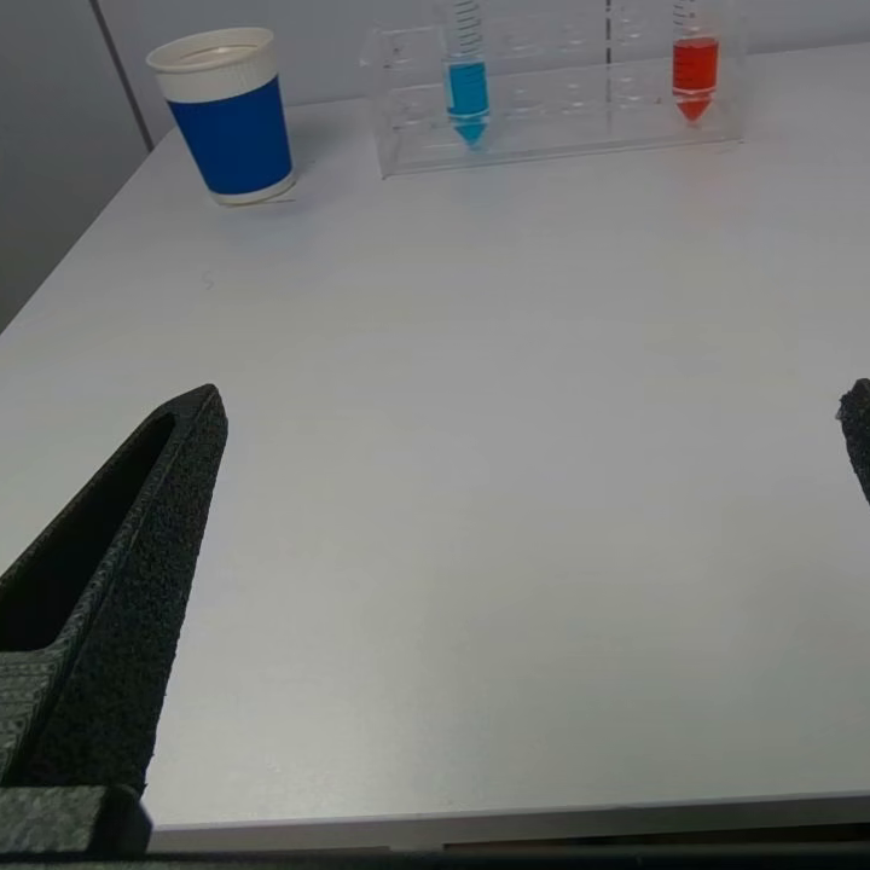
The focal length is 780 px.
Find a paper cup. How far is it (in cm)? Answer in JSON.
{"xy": [218, 74], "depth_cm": 45.4}
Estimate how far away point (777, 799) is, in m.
0.198
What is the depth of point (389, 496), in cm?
29.5
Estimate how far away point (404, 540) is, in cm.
27.7
